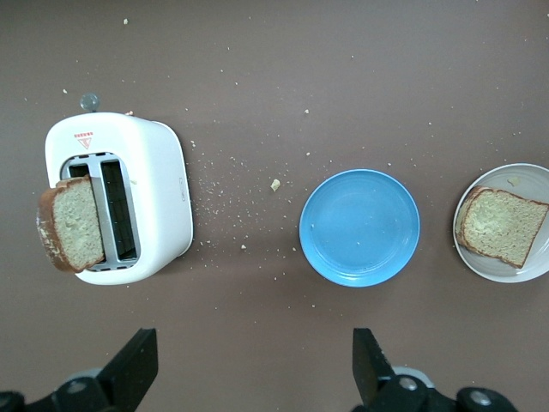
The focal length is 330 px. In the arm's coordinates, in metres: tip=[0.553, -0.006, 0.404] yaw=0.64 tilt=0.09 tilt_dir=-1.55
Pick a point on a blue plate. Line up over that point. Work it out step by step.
Blue plate: pixel (358, 223)
Going straight down, the gripper lands at: (284, 207)
Gap right in the image ≈ 0.126 m
Gap up in the image ≈ -0.029 m
Image right, in the arm's axes = (cos(yaw), sin(yaw)) = (cos(0.64), sin(0.64)) = (0.802, 0.597)
Image up, in the arm's axes = (-sin(yaw), cos(yaw)) = (-0.597, 0.802)
Move = gap right * image right + gap up * image up = 0.126 * (0.802, 0.597) + (-0.029) * (-0.597, 0.802) = (0.118, 0.052) m
Goal = tip + move = (0.553, -0.006) + (0.118, 0.052) = (0.671, 0.046) m
Distance to move = sqrt(0.118^2 + 0.052^2) = 0.129 m
Already lined up (within 0.02 m)? 0.129 >= 0.02, so no
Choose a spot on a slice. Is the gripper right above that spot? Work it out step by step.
Slice: pixel (67, 222)
Going straight down, the gripper lands at: (284, 207)
Gap right in the image ≈ -0.234 m
Gap up in the image ≈ 0.019 m (measured parallel to the ground, though from here the point appears below the landing spot)
Image right, in the arm's axes = (cos(yaw), sin(yaw)) = (cos(0.64), sin(0.64)) = (0.802, 0.597)
Image up, in the arm's axes = (-sin(yaw), cos(yaw)) = (-0.597, 0.802)
Move = gap right * image right + gap up * image up = -0.234 * (0.802, 0.597) + 0.019 * (-0.597, 0.802) = (-0.199, -0.124) m
Goal = tip + move = (0.553, -0.006) + (-0.199, -0.124) = (0.354, -0.130) m
Distance to move = sqrt((-0.199)^2 + (-0.124)^2) = 0.234 m
Lined up (within 0.02 m)? 0.234 >= 0.02, so no
